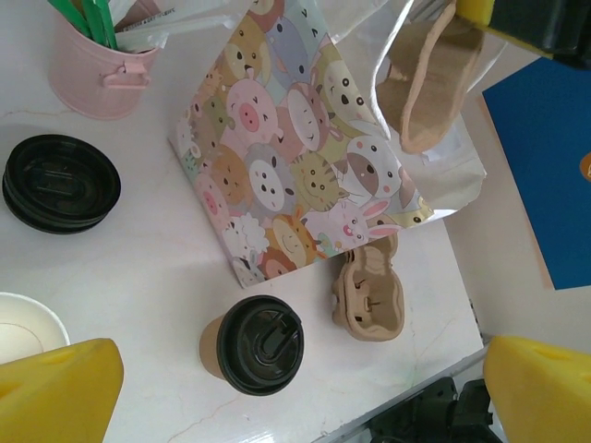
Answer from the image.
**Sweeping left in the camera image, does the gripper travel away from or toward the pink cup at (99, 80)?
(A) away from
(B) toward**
B

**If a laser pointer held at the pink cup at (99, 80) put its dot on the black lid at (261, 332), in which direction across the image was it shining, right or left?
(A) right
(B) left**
A

